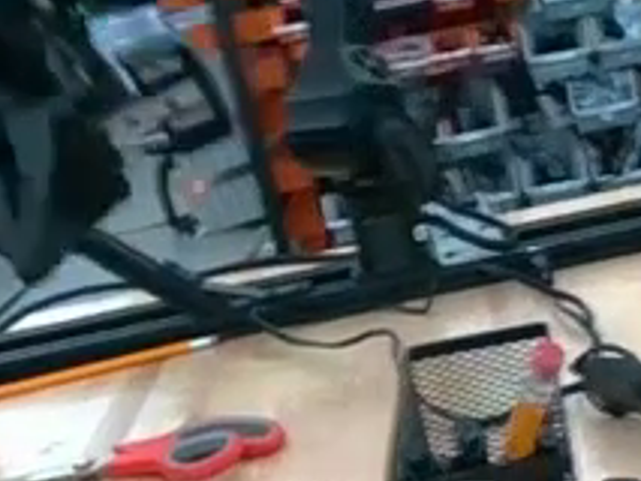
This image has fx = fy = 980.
Prompt: Relative to the camera, is the scissors at (161, 446) nearer than the spot at pixel (473, 127)?
[a] Yes
[b] No
Response: [a] Yes

Prompt: quick q: the spot at pixel (495, 154) under 320 cm from the cam?
[a] Yes
[b] No
Response: [a] Yes

Prompt: Check whether the distance from the camera to the spot at pixel (242, 377) is below 40 cm.
[a] Yes
[b] No
Response: [b] No

Prompt: The spot at pixel (501, 115) is how far from the camera?
[a] 61.2 cm
[b] 145.1 cm
[c] 94.2 cm
[d] 223.5 cm
Response: [d] 223.5 cm

Prompt: how far apart the spot at pixel (618, 449) and the scissors at (161, 446)
[a] 41.1 cm
[b] 25.6 cm
Response: [b] 25.6 cm

